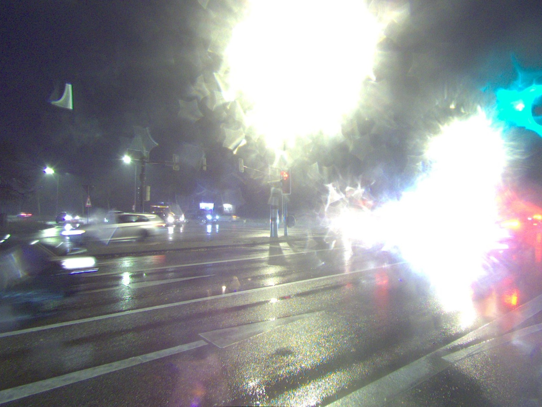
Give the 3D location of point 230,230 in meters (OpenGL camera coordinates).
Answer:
(-2.55, -1.66, -20.97)

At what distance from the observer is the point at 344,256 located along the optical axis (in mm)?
10273

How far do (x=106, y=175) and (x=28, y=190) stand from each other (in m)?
37.9

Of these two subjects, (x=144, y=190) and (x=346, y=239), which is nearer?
(x=346, y=239)

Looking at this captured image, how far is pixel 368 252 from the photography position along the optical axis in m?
10.9

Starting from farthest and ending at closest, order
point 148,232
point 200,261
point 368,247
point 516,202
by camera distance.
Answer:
point 148,232 > point 368,247 > point 516,202 > point 200,261

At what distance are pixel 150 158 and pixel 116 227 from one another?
12.1 meters

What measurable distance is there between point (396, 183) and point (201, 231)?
3190 cm

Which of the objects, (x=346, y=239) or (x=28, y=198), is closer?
(x=346, y=239)

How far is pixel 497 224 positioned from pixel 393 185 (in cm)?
3632

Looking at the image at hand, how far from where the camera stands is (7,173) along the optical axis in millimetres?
30632

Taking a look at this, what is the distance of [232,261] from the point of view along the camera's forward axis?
8.87 metres

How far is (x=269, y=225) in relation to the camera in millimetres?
17119

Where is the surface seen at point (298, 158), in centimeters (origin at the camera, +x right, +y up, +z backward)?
(140, 227, -1744)

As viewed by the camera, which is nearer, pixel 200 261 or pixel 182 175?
pixel 200 261

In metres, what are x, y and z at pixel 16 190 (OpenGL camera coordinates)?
(-24.54, 1.25, -31.12)

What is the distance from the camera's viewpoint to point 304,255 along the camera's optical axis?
10251 millimetres

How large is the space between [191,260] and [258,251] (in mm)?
2557

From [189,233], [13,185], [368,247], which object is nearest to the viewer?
[368,247]

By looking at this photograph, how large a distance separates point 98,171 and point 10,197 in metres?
41.2

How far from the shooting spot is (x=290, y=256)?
9.80 metres

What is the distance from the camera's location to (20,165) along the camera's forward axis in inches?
1253

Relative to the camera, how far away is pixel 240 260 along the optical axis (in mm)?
9024
